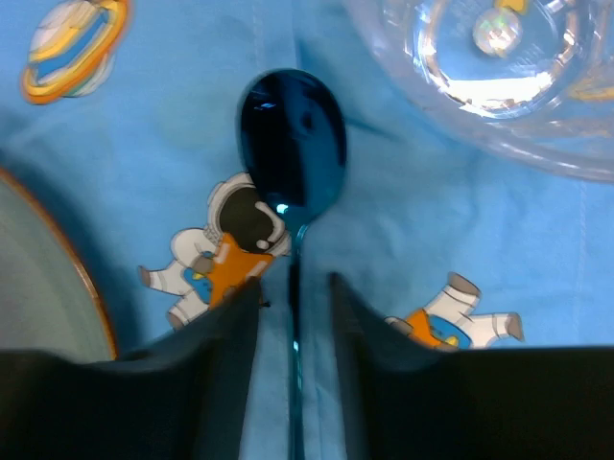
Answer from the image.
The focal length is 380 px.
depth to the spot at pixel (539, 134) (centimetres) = 12
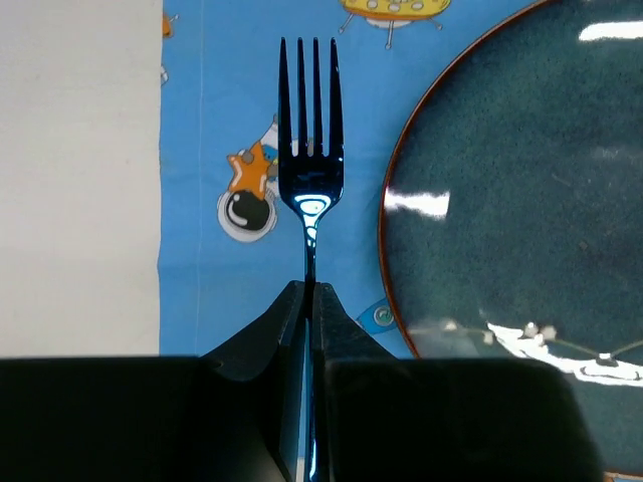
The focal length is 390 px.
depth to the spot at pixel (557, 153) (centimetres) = 19
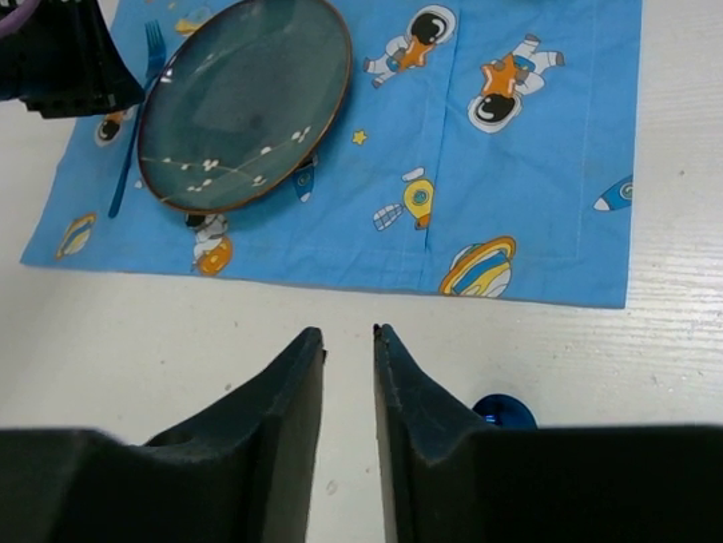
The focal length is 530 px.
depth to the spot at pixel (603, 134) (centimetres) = 32
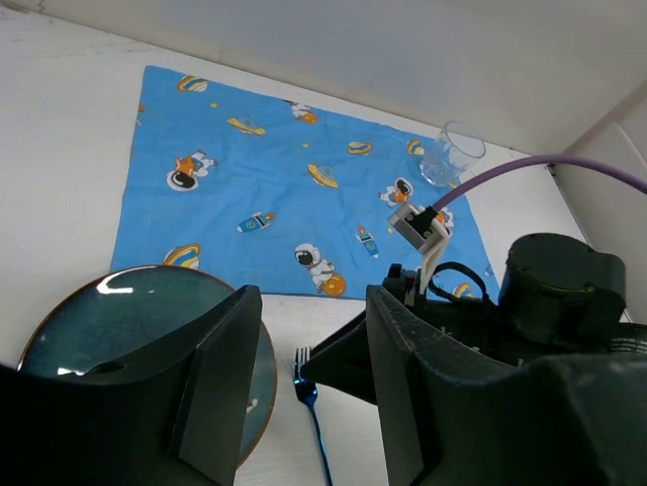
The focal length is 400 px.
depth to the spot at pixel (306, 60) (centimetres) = 66
